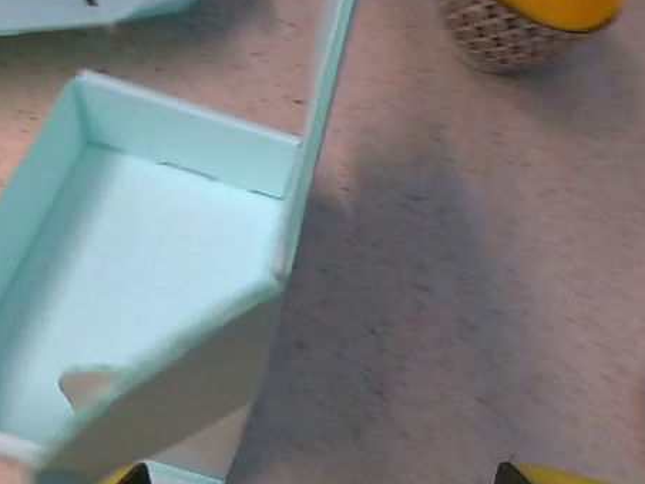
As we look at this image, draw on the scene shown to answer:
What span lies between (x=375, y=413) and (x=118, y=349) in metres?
0.11

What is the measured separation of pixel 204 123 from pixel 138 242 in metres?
0.06

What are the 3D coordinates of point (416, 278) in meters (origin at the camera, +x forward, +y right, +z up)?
(0.278, 0.047, -0.018)

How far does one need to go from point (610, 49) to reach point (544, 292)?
243 mm

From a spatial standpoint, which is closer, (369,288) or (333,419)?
(333,419)

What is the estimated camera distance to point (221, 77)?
1.032 feet

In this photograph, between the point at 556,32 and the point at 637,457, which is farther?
the point at 556,32

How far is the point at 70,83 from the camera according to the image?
0.780ft

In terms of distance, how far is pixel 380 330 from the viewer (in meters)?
0.26

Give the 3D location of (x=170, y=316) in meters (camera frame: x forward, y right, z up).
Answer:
(0.233, -0.064, -0.032)

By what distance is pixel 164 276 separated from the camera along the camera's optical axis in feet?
0.79

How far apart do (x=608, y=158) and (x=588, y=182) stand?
0.106ft

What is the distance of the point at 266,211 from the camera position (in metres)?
0.27

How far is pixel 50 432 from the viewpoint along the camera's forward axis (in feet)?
0.65

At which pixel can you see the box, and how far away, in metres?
(130,266), 0.241 metres

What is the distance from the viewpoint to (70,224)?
24.4 cm

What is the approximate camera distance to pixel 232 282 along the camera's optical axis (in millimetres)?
249

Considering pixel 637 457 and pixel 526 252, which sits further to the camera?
pixel 526 252
